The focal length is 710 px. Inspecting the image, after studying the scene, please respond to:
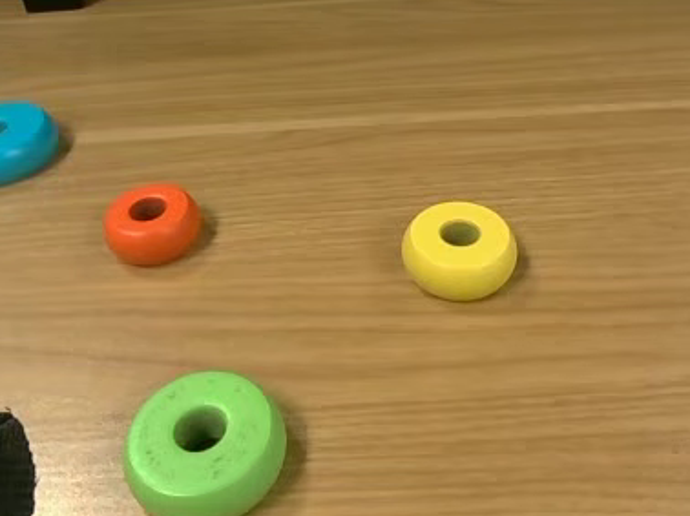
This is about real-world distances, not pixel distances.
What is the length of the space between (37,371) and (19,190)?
0.131 m

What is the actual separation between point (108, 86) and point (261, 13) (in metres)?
0.136

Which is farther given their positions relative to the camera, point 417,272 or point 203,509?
point 417,272

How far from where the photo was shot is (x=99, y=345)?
297mm

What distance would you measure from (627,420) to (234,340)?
6.03 inches

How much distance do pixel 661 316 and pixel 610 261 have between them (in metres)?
0.035

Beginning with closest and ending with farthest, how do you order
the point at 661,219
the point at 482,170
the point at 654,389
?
1. the point at 654,389
2. the point at 661,219
3. the point at 482,170

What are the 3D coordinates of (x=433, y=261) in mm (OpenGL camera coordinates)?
(37, -1, -293)

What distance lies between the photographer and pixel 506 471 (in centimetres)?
24.5

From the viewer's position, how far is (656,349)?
0.277 metres

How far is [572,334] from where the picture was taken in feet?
0.935

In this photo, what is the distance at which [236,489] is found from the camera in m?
0.228

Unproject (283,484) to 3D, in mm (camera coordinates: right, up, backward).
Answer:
(-20, -76, -247)

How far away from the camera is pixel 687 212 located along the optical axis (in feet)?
1.094

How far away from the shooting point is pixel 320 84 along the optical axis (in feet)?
1.451

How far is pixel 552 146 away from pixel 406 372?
17.1 centimetres

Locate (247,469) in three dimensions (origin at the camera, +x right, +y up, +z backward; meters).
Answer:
(-0.030, -0.066, -0.230)

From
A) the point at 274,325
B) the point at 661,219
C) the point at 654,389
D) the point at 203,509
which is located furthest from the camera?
the point at 661,219

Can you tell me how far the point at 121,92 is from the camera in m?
0.451

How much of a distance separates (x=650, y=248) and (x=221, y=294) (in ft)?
0.634

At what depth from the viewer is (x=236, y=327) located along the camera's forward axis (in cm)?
30.0

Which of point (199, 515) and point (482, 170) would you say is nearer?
point (199, 515)

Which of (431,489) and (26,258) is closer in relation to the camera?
(431,489)
